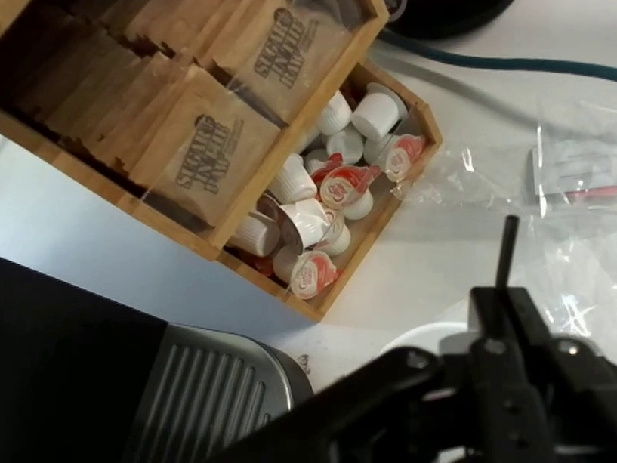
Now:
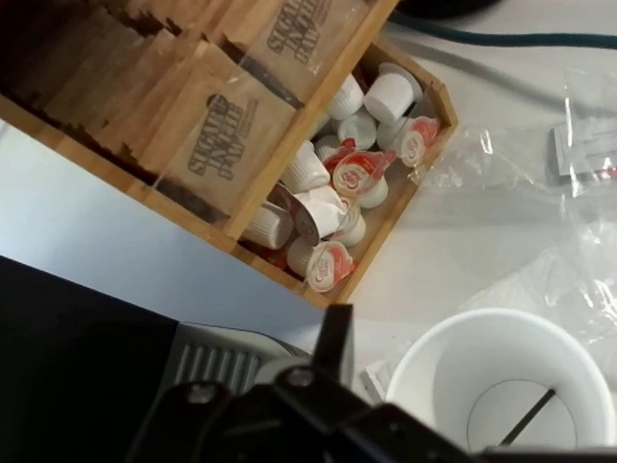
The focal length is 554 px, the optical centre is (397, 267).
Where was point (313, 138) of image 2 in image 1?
[303, 152]
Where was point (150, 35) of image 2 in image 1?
[147, 56]
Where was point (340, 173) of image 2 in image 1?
[327, 186]
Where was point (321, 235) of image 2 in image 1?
[305, 245]
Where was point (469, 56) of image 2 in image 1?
[456, 76]
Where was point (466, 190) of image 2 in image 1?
[446, 206]
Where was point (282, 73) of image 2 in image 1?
[267, 95]
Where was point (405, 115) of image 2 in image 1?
[391, 133]
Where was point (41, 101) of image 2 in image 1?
[43, 115]
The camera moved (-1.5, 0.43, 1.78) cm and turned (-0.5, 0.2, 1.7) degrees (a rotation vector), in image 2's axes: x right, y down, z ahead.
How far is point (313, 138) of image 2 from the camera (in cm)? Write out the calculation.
Same point in image 1: (303, 152)
Lens distortion: small
Without the rotation = (303, 152) rotated by (0.5, -0.2, -1.7) degrees = (297, 150)
Disparity in x = 297 − 313 = -16 px
Pixels from centre = 297 − 397 = -100 px
Depth = (focal length × move right − pixels from centre × move ahead) / disparity = (554 × (-1.5) − (-100) × 1.78) / (-16) = (-831 − (-178)) / (-16) = -653 / (-16) = 40.8 cm
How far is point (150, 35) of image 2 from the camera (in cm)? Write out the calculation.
Same point in image 1: (147, 56)
Lens distortion: small
Without the rotation = (147, 56) rotated by (0.5, -0.2, -1.7) degrees = (138, 58)
Disparity in y = 58 − 35 = 23 px
Pixels from centre = 58 − 267 = -209 px
Depth = (focal length × move down − pixels from centre × move ahead) / disparity = (554 × 0.43 − (-209) × 1.78) / 23 = (238.22 − (-372.02)) / 23 = 610.24 / 23 = 26.5 cm
